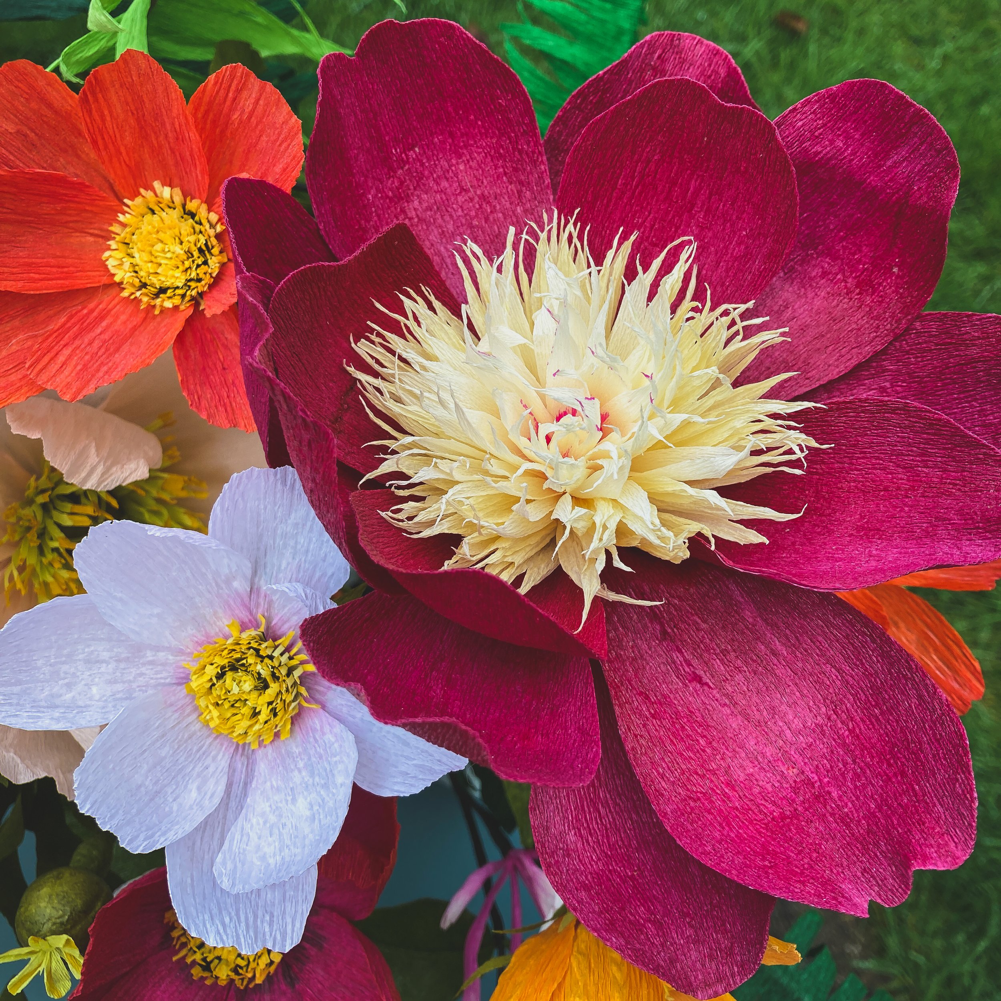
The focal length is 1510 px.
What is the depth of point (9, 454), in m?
0.372
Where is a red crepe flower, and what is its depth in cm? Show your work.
Position in the image: (267, 975)
Endpoints: (72, 996), (381, 891)
Span in the image = sqrt((381 - 72)^2 + (996 - 891)^2) = 326 px
True span ≈ 8.2 cm
Depth = focal length * true span / span in the image = 1510 * 8.2 / 326 = 38.0 cm
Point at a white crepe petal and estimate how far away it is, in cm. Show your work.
Position in the image: (226, 908)
Endpoints: (206, 818), (262, 948)
Span in the image = sqrt((262 - 206)^2 + (948 - 818)^2) = 142 px
True span ≈ 3.1 cm
Depth = focal length * true span / span in the image = 1510 * 3.1 / 142 = 33.0 cm
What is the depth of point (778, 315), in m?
0.369
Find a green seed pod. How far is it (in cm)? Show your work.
Position in the image: (61, 905)
Endpoints: (14, 927), (106, 883)
Span in the image = sqrt((106 - 14)^2 + (927 - 883)^2) = 102 px
True span ≈ 2.4 cm
Depth = focal length * true span / span in the image = 1510 * 2.4 / 102 = 35.5 cm
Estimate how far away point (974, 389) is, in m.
0.354
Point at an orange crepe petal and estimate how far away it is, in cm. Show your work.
Position in the image: (102, 342)
Endpoints: (28, 372), (188, 306)
Span in the image = sqrt((188 - 28)^2 + (372 - 306)^2) = 173 px
True span ≈ 4.1 cm
Depth = focal length * true span / span in the image = 1510 * 4.1 / 173 = 35.8 cm
